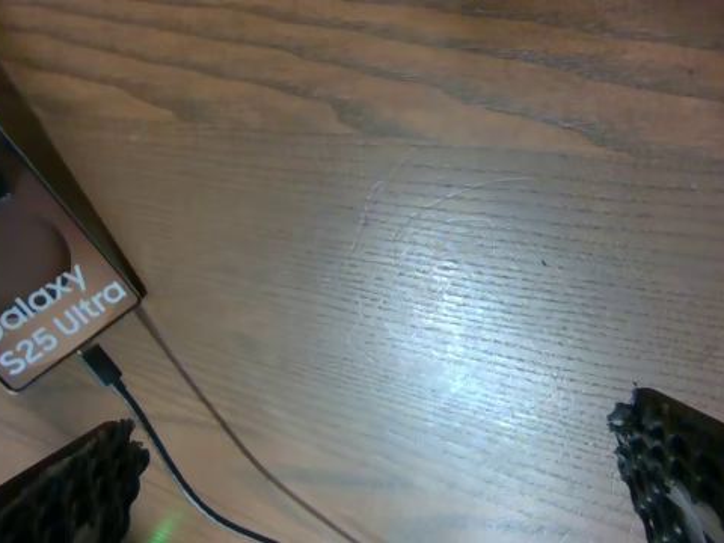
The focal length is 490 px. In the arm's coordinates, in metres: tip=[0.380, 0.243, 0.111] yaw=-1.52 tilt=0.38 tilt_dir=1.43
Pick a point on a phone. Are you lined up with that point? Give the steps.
Phone: at (18, 281)
Where the gripper would land: (468, 259)
Error right in the picture ≈ -0.222 m
Error up in the picture ≈ -0.030 m
Picture right, in the arm's axes = (cos(yaw), sin(yaw)) = (cos(-1.52), sin(-1.52)) = (0.051, -0.999)
Picture up, in the arm's axes = (-sin(yaw), cos(yaw)) = (0.999, 0.051)
Move = error right * picture right + error up * picture up = -0.222 * (0.051, -0.999) + (-0.030) * (0.999, 0.051) = (-0.041, 0.220) m
New position = tip + move = (0.380, 0.243) + (-0.041, 0.220) = (0.339, 0.463) m
Length of the move = sqrt((-0.041)^2 + 0.220^2) = 0.224 m
Lined up (within 0.02 m)? 0.224 >= 0.02, so no
